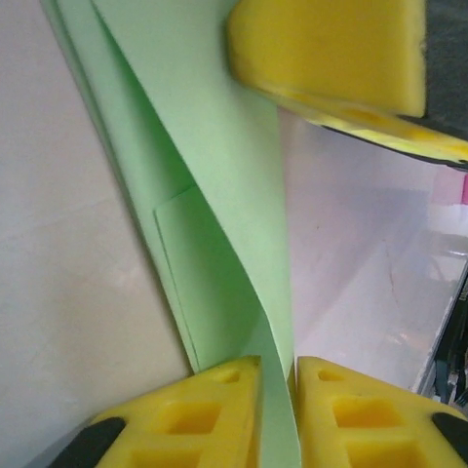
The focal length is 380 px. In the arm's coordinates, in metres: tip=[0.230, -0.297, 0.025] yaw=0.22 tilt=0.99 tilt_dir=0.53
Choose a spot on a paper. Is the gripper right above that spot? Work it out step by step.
Paper: pixel (147, 60)
Where the gripper would land: (277, 376)
Error right in the image ~ -0.026 m
Error up in the image ~ 0.068 m
Image right, in the arm's axes = (cos(yaw), sin(yaw)) = (cos(0.22), sin(0.22)) = (0.976, 0.218)
Image up, in the arm's axes = (-sin(yaw), cos(yaw)) = (-0.218, 0.976)
Move = error right * image right + error up * image up = -0.026 * (0.976, 0.218) + 0.068 * (-0.218, 0.976) = (-0.040, 0.061) m
Goal = tip + move = (0.230, -0.297) + (-0.040, 0.061) = (0.190, -0.236) m
Length of the move = sqrt((-0.040)**2 + 0.061**2) = 0.073 m
Lined up (within 0.02 m)? 0.073 >= 0.02, so no
